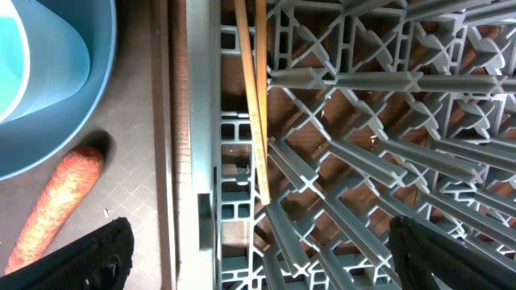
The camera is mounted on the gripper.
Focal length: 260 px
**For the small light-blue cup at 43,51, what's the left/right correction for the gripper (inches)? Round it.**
My estimate is 4 inches left.

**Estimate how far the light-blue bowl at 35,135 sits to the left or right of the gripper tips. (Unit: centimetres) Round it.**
Estimate: 14 centimetres left.

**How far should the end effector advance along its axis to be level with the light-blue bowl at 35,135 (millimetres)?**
Approximately 81 millimetres.

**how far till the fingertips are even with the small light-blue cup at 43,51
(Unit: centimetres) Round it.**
Approximately 6 centimetres.

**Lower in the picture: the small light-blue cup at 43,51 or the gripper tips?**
The gripper tips are lower in the picture.

